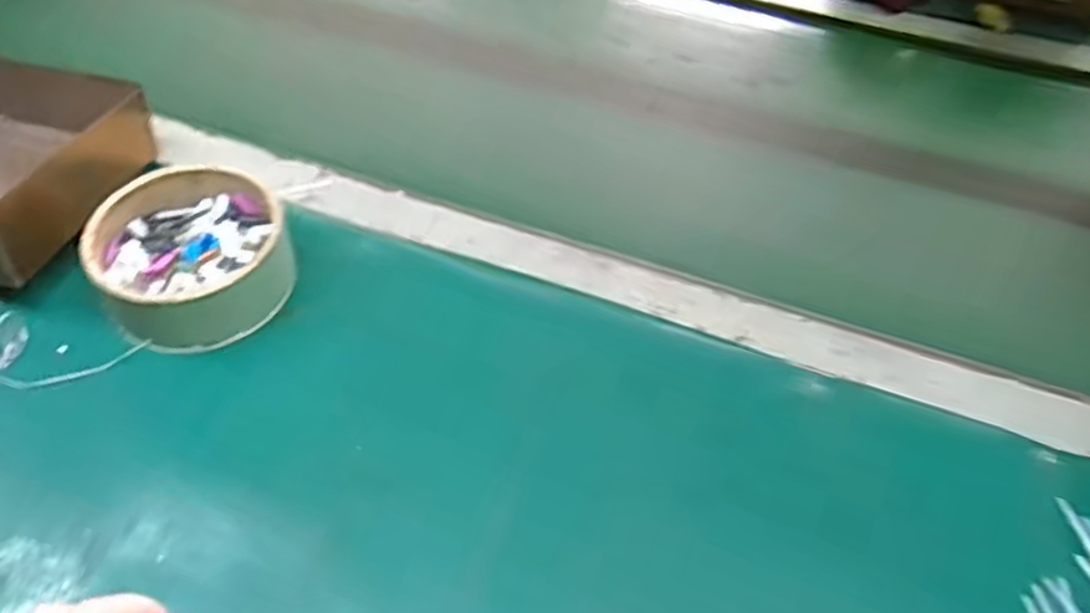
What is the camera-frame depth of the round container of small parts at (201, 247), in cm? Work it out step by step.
Edges: (79, 261), (297, 261)
Real size across the view ≈ 14.4 cm
Size in the image = 297 − 79 = 218 px
Focal length ≈ 790 px
Depth = focal length × real size / size in the image = 790 × 14.4 / 218 = 52.2 cm
